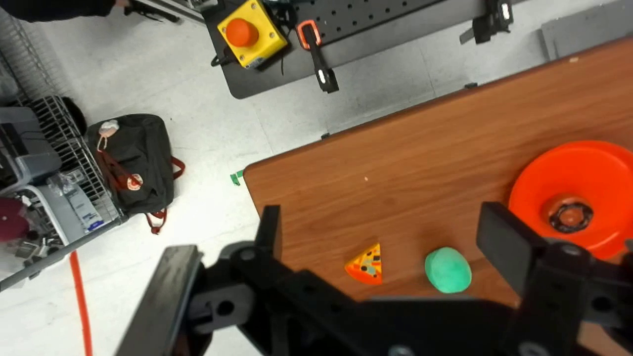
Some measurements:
Input: Please tell me the depth of the flat pizza-slice toy at (367, 265) as seen from the camera.
Output: 59.3 centimetres
Input: Please tell me the depth of the surface at (520, 72) as seen from the camera.
Output: 52.0 centimetres
Input: Going by depth from the camera, is the surface at (499, 255) the nearer one relative to the surface at (366, 103)?
Output: yes
Input: Depth order question: does the surface at (395, 143) come after the surface at (237, 230) going away from the camera?
Output: no
Input: distance camera the surface at (102, 69)
Output: 141.1 centimetres
Input: Could you estimate how far the surface at (184, 130) is from the camera?
Output: 143.0 centimetres
